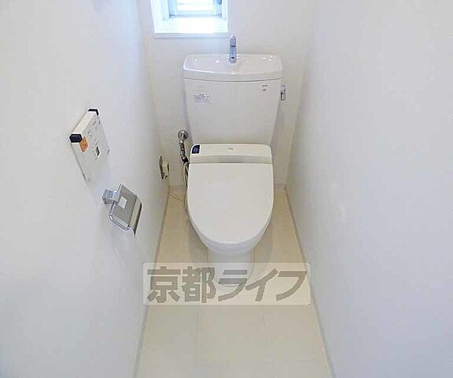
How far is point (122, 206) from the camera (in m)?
0.83
